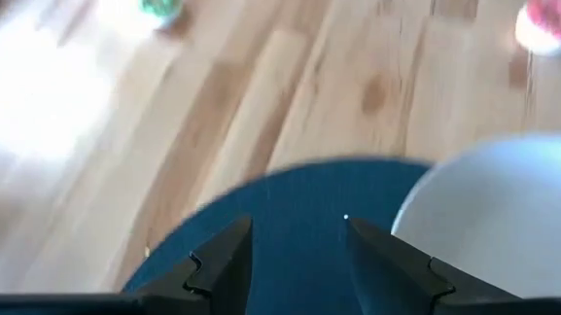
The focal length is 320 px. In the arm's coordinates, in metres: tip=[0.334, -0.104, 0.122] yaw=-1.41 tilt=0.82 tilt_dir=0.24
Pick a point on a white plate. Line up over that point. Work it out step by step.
White plate: at (491, 215)
Where the gripper would land: (306, 285)
Offset right in the image ≈ 0.128 m
Offset up in the image ≈ 0.041 m
Image right, in the arm's axes = (cos(yaw), sin(yaw)) = (cos(-1.41), sin(-1.41)) = (0.160, -0.987)
Image up, in the arm's axes = (-sin(yaw), cos(yaw)) = (0.987, 0.160)
Move = offset right × image right + offset up × image up = 0.128 × (0.160, -0.987) + 0.041 × (0.987, 0.160) = (0.061, -0.120) m
Target = tip + move = (0.334, -0.104) + (0.061, -0.120) = (0.395, -0.224) m
Length of the move = √(0.061² + (-0.120)²) = 0.135 m
Lined up before the move (within 0.02 m)? 0.135 ≥ 0.02, so no
